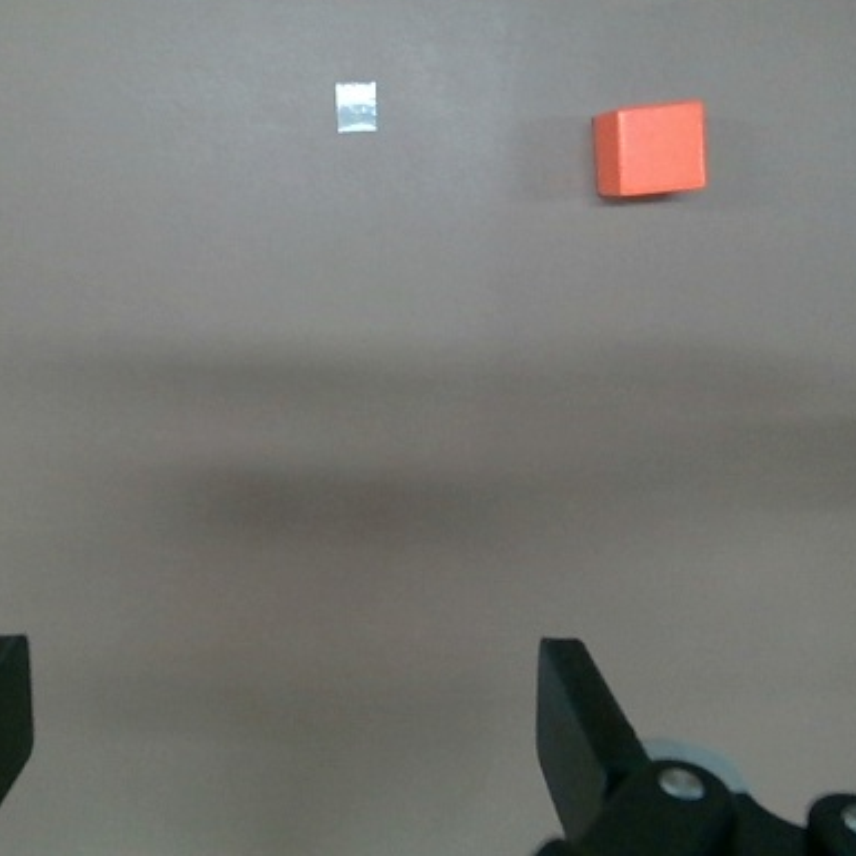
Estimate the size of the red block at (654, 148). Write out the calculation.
True size ~ 5.9 cm
Opposite edges: (597, 154), (703, 144)
Size in the image = sqrt((703 - 597)**2 + (154 - 144)**2) = 106 px
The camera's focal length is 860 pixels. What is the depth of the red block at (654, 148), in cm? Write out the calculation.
Depth = focal length * true size / size in the image = 860 * 5.9 / 106 = 47.9 cm
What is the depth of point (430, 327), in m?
0.556
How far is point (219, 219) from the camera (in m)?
0.546
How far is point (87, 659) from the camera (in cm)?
59.6
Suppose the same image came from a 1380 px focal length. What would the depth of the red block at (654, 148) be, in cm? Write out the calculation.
Depth = focal length * true size / size in the image = 1380 * 5.9 / 106 = 76.8 cm
